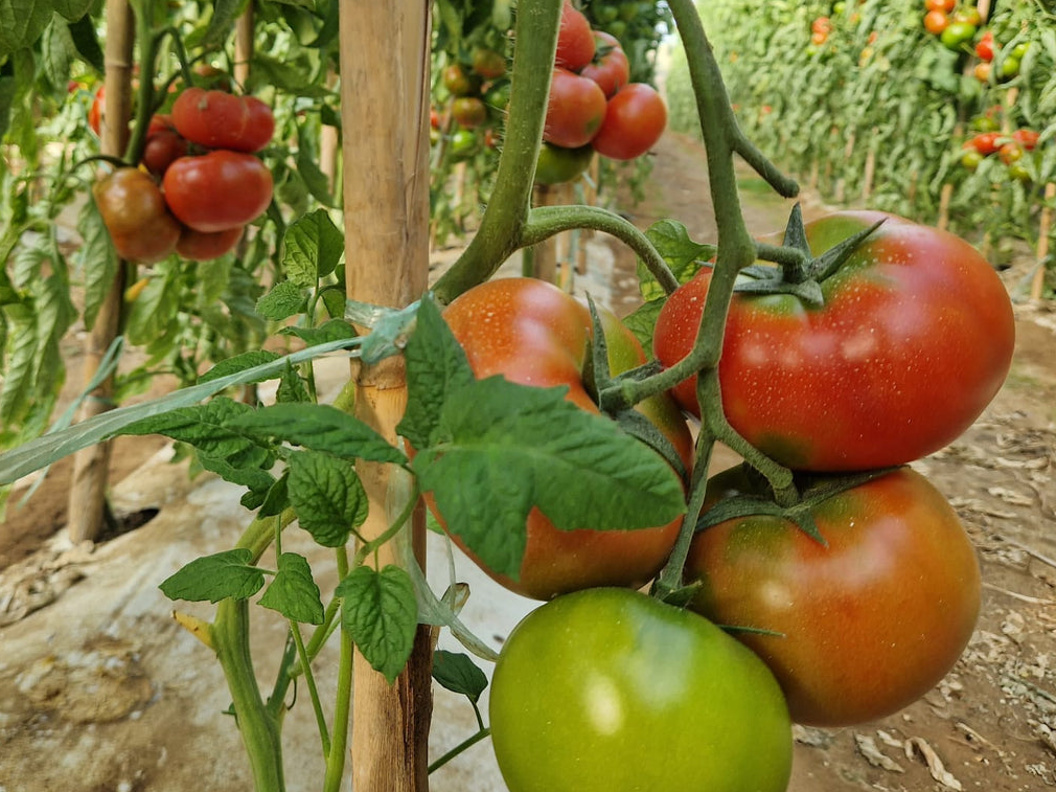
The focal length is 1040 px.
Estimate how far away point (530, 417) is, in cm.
24.7
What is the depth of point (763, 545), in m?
0.322
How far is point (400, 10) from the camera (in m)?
0.311
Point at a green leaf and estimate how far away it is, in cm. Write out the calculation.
Pixel: (538, 469)
Edge pixels: (417, 457), (683, 493)
Apparent size = √((683 - 417)² + (493 - 457)²) = 268 px
Actual size ≈ 6.3 cm
Depth = focal length × actual size / apparent size = 1040 × 6.3 / 268 = 24.4 cm
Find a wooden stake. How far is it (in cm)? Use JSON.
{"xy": [112, 306], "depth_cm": 94.9}
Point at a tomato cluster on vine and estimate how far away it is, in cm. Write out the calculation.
Pixel: (190, 179)
Edge pixels: (119, 254), (261, 102)
Apparent size = √((261 - 119)² + (254 - 102)²) = 208 px
Actual size ≈ 17.2 cm
Depth = focal length × actual size / apparent size = 1040 × 17.2 / 208 = 86.0 cm
